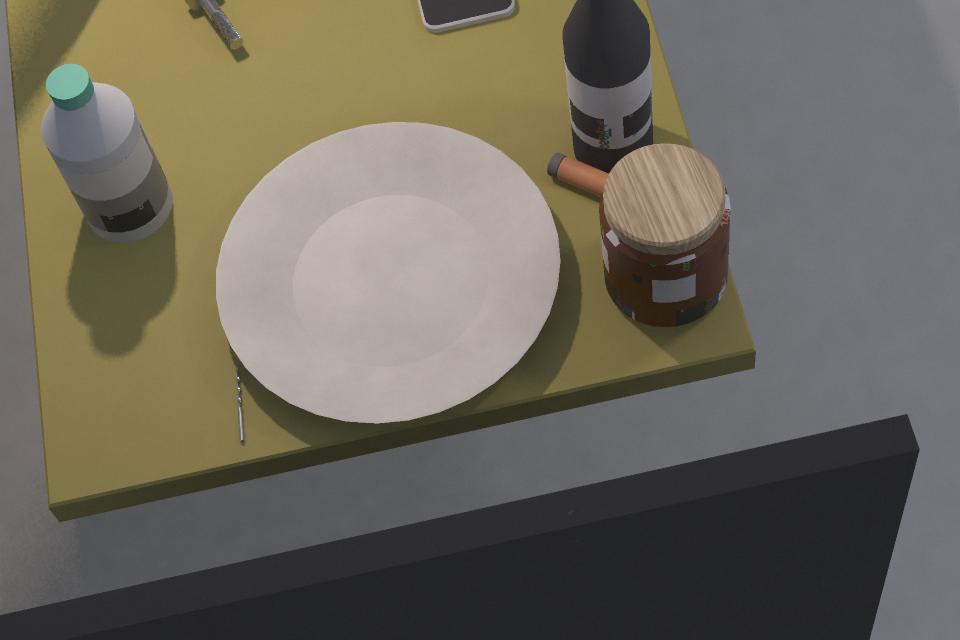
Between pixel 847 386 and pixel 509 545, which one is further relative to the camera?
pixel 847 386

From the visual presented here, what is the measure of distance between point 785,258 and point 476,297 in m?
0.788

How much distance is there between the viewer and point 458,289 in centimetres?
133.1

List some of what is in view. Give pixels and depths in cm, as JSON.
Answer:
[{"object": "bolt", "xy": [218, 20], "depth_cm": 145.3}, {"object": "plate", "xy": [387, 272], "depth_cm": 134.4}]

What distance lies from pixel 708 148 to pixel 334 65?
2.524 ft

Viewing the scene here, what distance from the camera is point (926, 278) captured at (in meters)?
2.006

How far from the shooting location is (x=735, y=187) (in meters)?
2.086

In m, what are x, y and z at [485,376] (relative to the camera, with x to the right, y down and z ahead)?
(0.004, 0.039, 1.277)

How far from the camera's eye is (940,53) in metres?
2.145

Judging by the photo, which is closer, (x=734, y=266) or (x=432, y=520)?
(x=432, y=520)

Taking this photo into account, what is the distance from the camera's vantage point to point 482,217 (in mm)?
1355

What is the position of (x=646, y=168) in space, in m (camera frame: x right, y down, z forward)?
(0.112, -0.102, 1.235)

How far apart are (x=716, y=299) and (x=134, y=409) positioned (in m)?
0.422

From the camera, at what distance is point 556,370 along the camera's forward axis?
1.296 metres

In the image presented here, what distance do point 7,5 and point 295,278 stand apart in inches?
14.73

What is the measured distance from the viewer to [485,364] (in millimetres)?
1285

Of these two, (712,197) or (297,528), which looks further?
(297,528)

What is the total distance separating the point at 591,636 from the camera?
1045 mm
